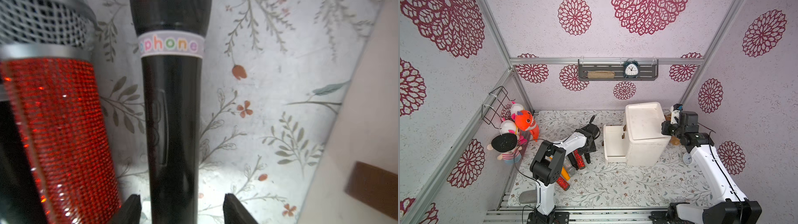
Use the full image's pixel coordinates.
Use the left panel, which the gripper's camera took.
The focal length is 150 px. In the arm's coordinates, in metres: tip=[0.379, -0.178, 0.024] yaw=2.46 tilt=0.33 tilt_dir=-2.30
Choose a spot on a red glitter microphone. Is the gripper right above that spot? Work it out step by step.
Red glitter microphone: pixel (60, 147)
Where the gripper would land: (185, 201)
Offset right in the picture ≈ -0.064 m
Offset up in the picture ≈ 0.039 m
Picture right, in the arm's axes = (cos(yaw), sin(yaw)) = (cos(2.46), sin(2.46)) = (-0.777, 0.630)
Picture up, in the arm's axes = (-sin(yaw), cos(yaw)) = (-0.630, -0.777)
Move = offset right * picture right + offset up * picture up = -0.064 * (-0.777, 0.630) + 0.039 * (-0.630, -0.777) = (0.025, -0.071) m
Target = tip + move = (0.379, -0.178) + (0.025, -0.071) = (0.404, -0.249) m
Length of the move = sqrt(0.025^2 + (-0.071)^2) = 0.075 m
Lined up (within 0.02 m)? 0.075 >= 0.02, so no
